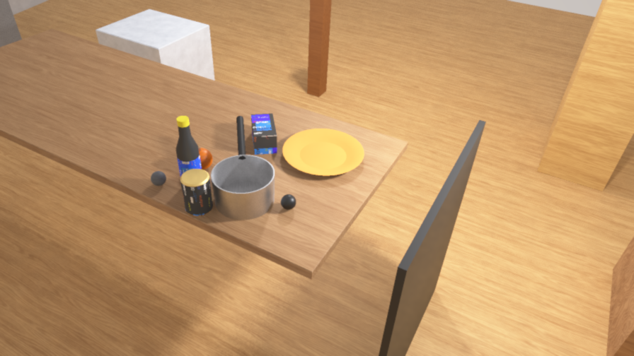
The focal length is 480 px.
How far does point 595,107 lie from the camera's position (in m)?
2.285

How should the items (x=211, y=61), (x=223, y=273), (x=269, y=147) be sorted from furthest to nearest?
(x=211, y=61), (x=223, y=273), (x=269, y=147)

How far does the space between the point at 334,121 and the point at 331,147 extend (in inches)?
6.86

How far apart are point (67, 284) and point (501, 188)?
205.6cm

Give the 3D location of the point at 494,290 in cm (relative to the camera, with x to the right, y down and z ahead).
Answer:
(72.2, 46.0, 195.0)

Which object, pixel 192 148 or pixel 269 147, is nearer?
pixel 192 148

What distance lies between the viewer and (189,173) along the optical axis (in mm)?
1252

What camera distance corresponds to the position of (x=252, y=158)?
1354 millimetres

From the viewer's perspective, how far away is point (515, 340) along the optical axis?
177.2 centimetres

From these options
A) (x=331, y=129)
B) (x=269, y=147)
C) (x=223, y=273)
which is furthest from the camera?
(x=223, y=273)

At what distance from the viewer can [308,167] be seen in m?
1.461

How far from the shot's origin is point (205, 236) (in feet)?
6.958

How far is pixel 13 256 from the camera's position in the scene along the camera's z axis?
78.36 inches

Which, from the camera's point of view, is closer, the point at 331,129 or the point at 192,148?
the point at 192,148

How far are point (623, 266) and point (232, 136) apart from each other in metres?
1.626

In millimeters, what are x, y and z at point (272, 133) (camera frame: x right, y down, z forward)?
(-138, -140, 1491)

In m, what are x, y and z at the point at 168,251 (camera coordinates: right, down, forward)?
(-0.633, 0.316, 2.043)

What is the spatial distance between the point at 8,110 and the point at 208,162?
0.813m

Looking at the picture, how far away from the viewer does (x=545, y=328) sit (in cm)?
181.8

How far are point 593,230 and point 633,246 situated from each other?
37.0 centimetres

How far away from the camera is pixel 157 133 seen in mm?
1590

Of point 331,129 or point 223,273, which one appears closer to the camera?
point 331,129

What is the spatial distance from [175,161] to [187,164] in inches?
8.01
